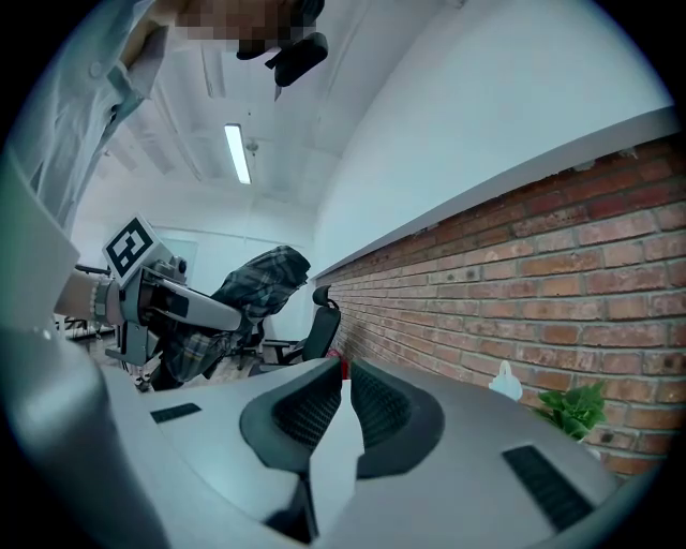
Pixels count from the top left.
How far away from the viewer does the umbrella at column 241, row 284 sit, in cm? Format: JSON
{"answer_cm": 17.6}

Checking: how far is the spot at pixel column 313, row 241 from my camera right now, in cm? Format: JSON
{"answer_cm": 385.4}

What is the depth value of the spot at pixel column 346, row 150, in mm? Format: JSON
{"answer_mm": 2020}

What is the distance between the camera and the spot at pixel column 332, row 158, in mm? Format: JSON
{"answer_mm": 2339}

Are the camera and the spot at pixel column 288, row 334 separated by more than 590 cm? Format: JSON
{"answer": false}

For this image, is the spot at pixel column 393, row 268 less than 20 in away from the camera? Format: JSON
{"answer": false}

